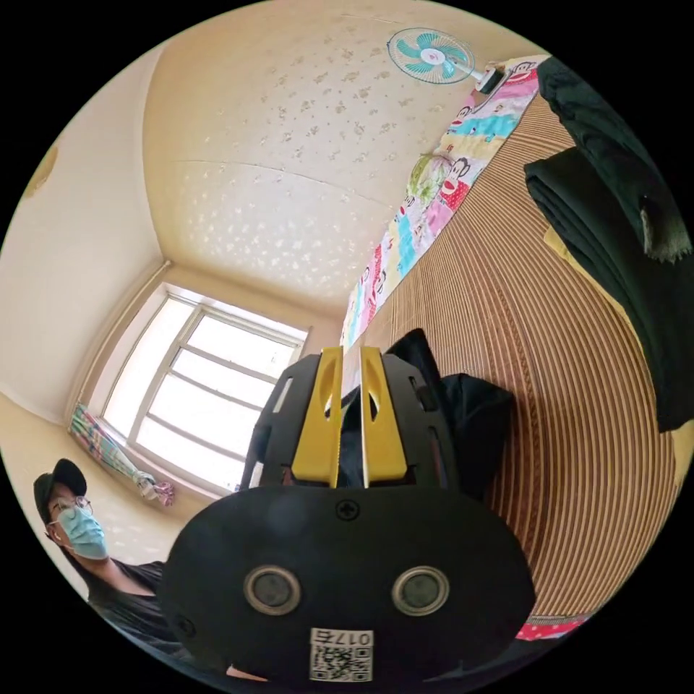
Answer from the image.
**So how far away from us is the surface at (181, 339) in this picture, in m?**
1.753 m

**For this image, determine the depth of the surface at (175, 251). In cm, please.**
163.9 cm

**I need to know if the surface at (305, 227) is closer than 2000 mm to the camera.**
yep

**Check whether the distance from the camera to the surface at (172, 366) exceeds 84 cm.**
yep

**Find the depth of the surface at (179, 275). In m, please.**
1.826 m

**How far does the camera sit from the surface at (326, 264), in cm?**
154.0 cm

